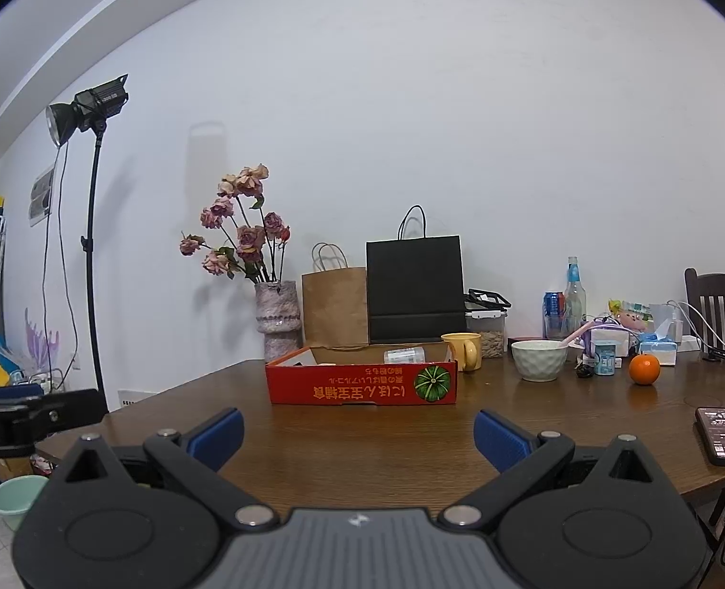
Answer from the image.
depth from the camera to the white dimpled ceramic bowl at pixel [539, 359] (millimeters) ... 593
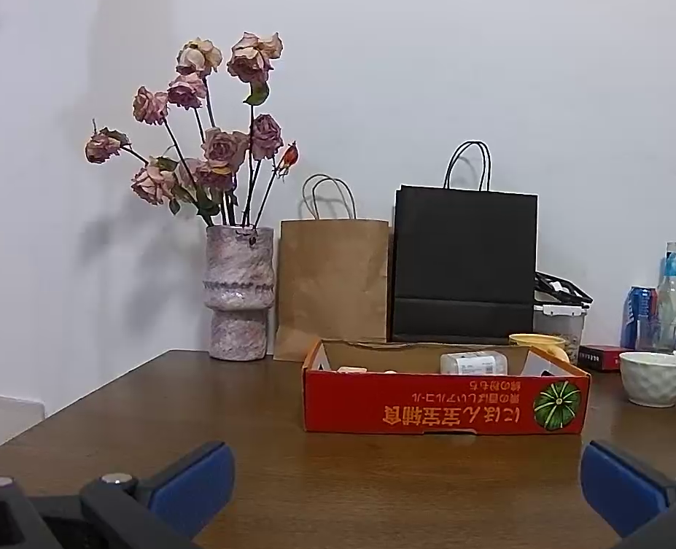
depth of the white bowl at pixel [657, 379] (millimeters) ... 661
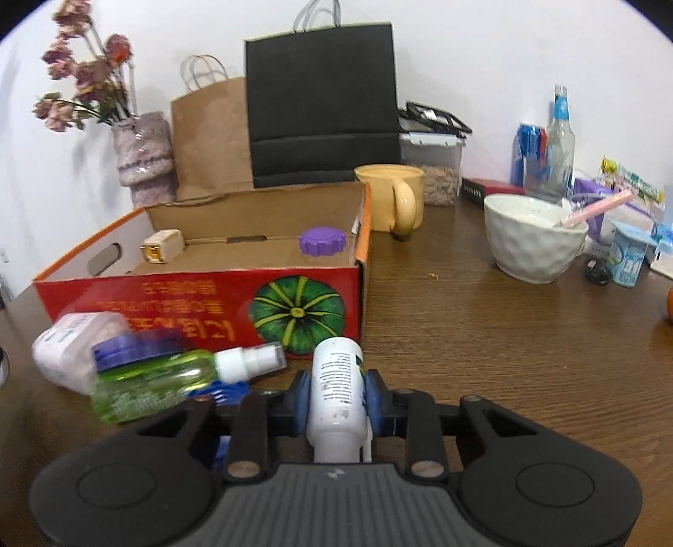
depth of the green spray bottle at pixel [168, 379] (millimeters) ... 161
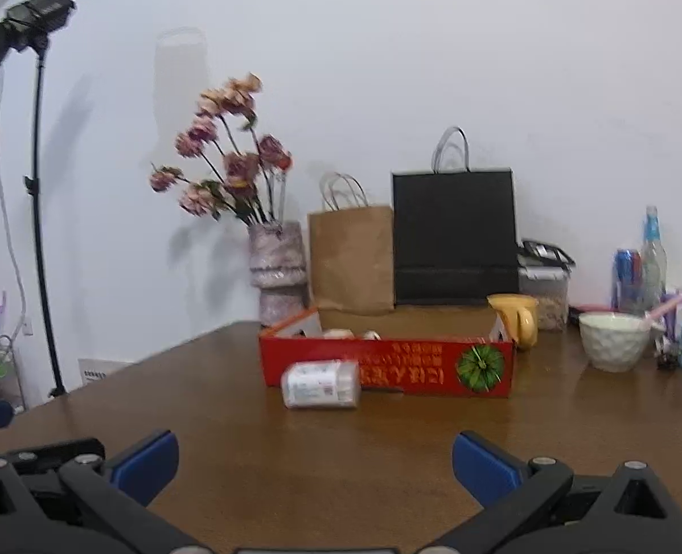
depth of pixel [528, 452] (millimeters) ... 336
